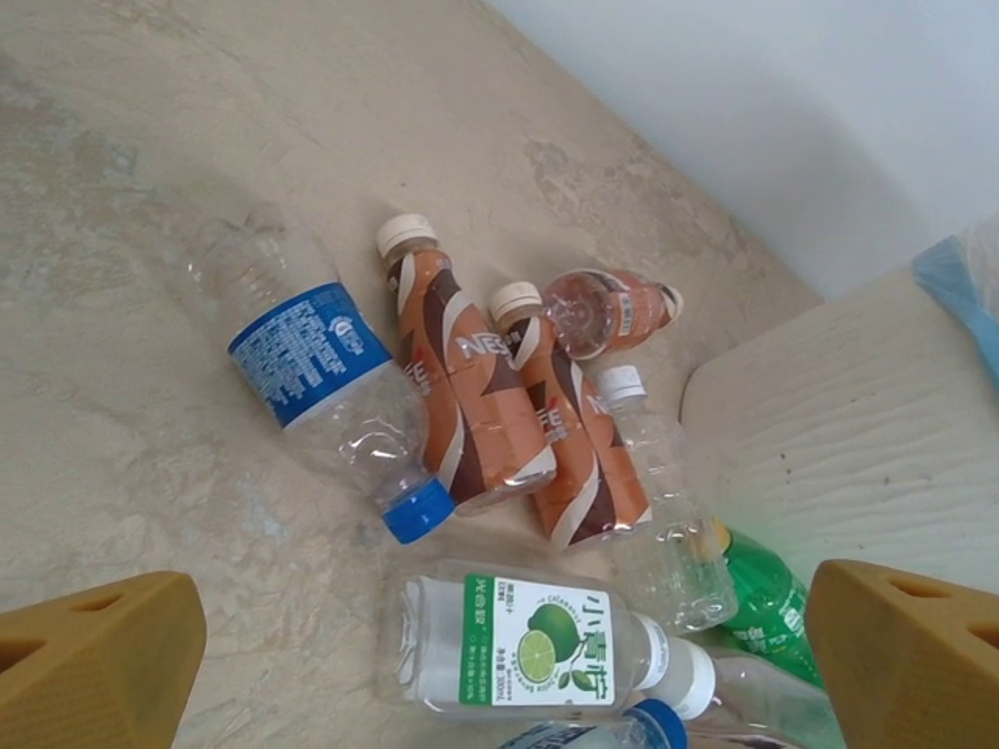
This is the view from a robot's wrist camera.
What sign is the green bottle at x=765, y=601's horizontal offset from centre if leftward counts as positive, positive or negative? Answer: negative
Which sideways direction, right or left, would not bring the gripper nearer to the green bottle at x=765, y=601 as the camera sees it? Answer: left
